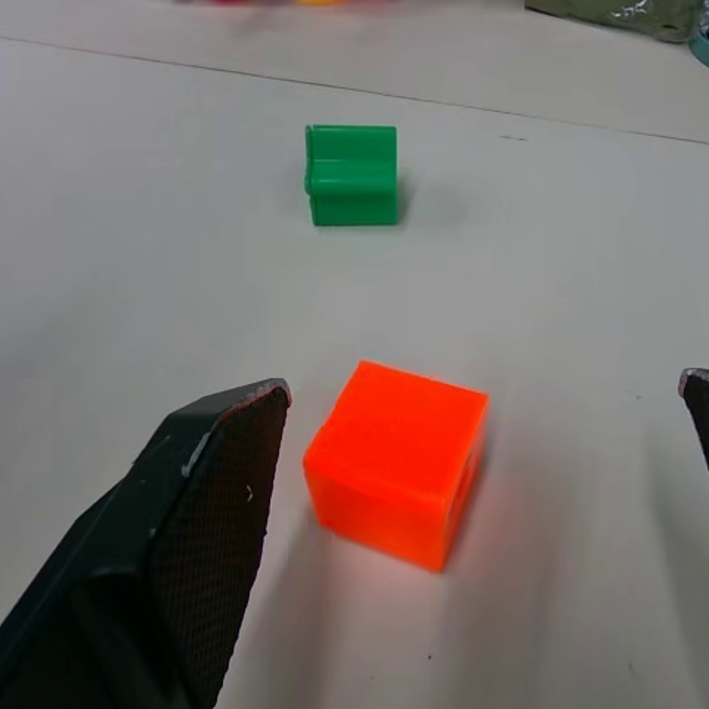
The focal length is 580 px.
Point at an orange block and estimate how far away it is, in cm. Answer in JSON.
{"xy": [399, 463], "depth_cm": 10.6}
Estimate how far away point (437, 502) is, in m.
0.102
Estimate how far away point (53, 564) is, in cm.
5.7
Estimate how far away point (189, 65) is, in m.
0.300
